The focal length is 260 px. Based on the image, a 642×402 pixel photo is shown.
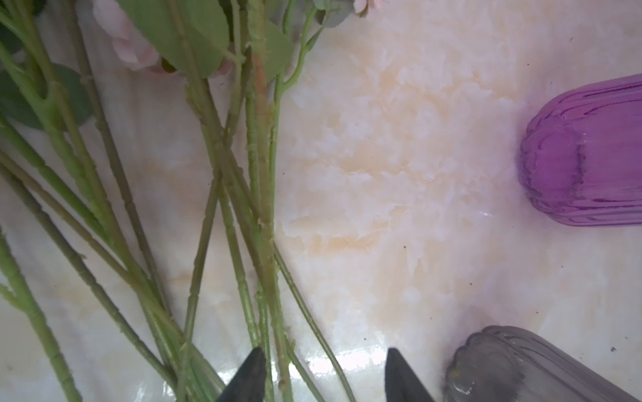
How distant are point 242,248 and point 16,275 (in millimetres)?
105

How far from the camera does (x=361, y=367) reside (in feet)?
0.613

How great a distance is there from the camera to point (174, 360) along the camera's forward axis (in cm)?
14.0

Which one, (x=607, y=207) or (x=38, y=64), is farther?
(x=607, y=207)

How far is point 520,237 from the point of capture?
0.758 ft

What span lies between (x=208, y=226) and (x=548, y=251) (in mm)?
291

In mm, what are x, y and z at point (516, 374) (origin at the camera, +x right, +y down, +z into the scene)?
(128, 106, 167)

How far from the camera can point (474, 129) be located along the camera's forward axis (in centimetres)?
21.4

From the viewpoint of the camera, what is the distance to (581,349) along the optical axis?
25.8cm

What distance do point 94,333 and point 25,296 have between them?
3.4 cm

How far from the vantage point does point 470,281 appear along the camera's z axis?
0.706ft

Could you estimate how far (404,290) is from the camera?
0.197m

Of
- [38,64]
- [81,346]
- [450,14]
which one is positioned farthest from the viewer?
[450,14]

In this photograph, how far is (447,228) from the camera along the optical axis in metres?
0.207

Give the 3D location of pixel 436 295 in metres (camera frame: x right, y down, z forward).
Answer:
(0.091, 0.070, 0.205)

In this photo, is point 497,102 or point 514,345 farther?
point 497,102

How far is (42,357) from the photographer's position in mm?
134

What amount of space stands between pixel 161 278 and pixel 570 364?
257mm

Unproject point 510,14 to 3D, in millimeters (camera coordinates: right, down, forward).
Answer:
(158, -144, 225)

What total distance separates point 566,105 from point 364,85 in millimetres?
152

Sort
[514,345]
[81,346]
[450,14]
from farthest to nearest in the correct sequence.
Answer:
[450,14] > [514,345] > [81,346]

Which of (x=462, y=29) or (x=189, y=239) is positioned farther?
(x=462, y=29)

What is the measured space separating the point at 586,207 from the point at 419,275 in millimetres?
130
